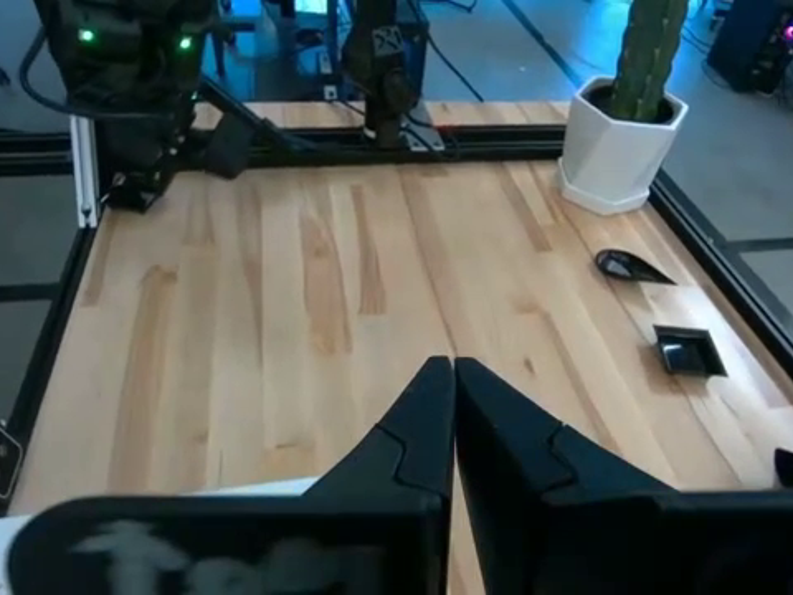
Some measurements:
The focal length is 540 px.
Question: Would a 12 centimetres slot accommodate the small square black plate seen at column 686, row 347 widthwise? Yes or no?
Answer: Yes

